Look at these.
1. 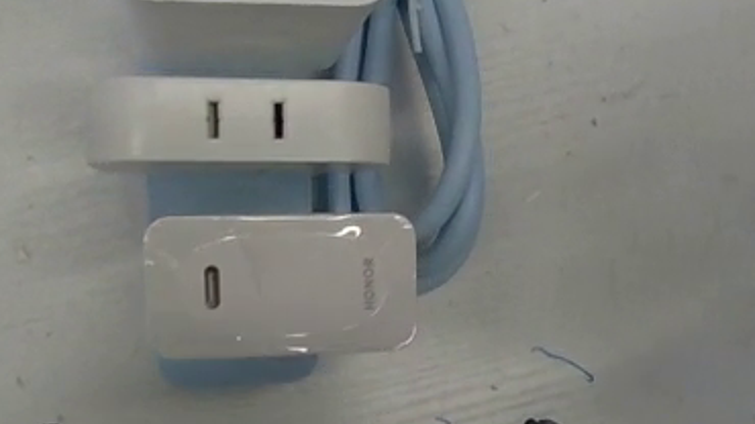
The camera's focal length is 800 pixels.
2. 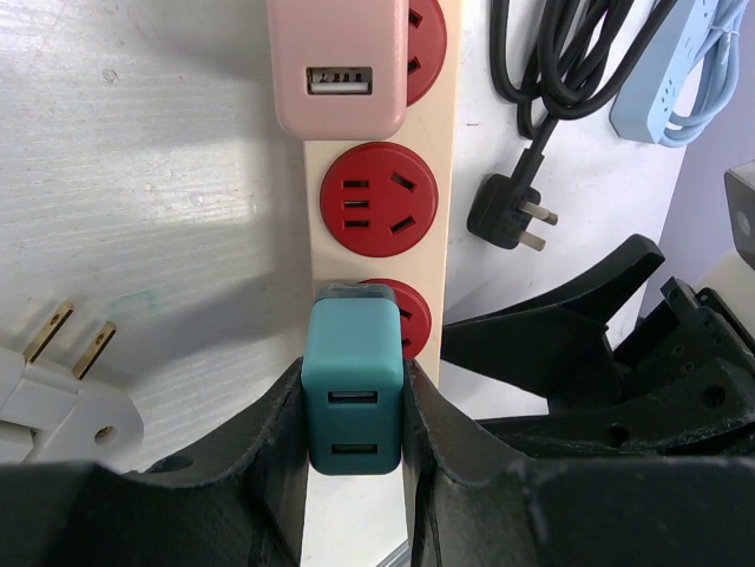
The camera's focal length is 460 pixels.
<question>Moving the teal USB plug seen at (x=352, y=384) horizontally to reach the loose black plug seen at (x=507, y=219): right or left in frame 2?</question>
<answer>right</answer>
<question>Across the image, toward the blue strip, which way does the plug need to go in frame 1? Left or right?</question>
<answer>left</answer>
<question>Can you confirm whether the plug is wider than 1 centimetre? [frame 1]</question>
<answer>yes</answer>
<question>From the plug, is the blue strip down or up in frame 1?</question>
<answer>up</answer>
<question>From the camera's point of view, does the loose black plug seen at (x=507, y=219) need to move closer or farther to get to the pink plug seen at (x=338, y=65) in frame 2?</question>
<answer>closer</answer>
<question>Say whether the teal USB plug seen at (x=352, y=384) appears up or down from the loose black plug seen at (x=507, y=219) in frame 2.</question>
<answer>down</answer>
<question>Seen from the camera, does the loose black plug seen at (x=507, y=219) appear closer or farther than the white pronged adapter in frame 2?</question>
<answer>farther</answer>
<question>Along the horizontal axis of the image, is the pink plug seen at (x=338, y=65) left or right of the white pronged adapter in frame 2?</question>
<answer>right</answer>
